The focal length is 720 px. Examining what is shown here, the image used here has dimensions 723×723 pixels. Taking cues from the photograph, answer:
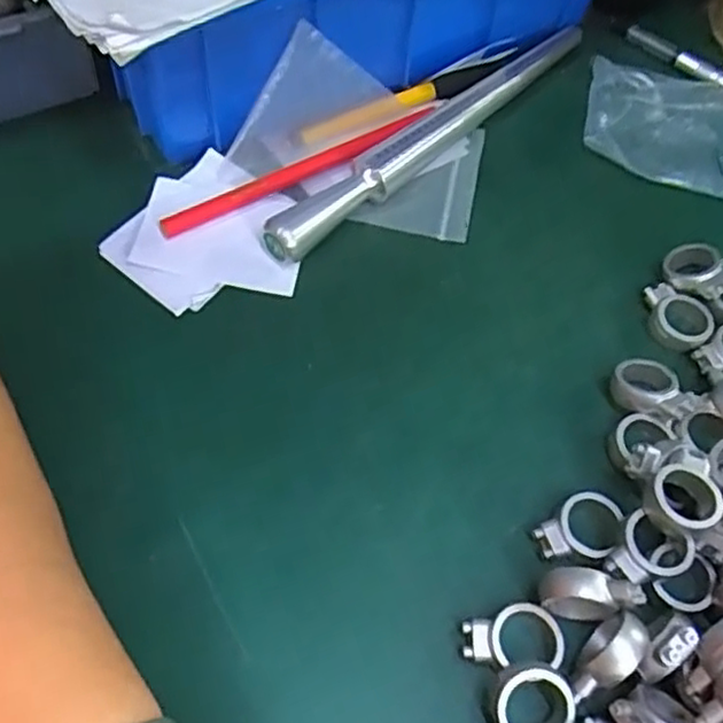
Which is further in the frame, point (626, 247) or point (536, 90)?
point (536, 90)

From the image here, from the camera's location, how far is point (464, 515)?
28.0 cm

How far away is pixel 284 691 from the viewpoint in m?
0.240

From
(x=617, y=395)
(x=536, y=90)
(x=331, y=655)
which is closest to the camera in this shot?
(x=331, y=655)

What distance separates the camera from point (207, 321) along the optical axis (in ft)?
1.049

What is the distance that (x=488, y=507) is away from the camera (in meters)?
0.283

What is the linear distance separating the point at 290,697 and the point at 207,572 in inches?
2.04

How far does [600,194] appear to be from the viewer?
1.216 feet

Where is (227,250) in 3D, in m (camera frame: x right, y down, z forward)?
(-0.061, -0.051, 0.332)

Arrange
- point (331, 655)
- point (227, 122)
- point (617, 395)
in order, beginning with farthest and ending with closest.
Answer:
1. point (227, 122)
2. point (617, 395)
3. point (331, 655)

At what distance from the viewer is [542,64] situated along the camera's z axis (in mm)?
400

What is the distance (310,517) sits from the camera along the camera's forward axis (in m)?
0.276

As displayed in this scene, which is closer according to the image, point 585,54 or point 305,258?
point 305,258

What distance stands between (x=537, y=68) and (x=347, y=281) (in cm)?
17.4

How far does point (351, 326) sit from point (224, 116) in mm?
123

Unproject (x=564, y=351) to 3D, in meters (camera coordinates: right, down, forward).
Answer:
(0.090, -0.004, 0.323)

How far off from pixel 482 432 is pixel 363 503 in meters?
0.059

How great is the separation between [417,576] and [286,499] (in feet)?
0.187

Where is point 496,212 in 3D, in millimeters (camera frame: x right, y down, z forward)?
(66, -72, 353)

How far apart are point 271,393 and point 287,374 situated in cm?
1.1

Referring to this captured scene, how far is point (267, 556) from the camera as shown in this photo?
0.267 meters

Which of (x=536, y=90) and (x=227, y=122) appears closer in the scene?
(x=227, y=122)

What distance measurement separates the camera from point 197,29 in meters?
0.288
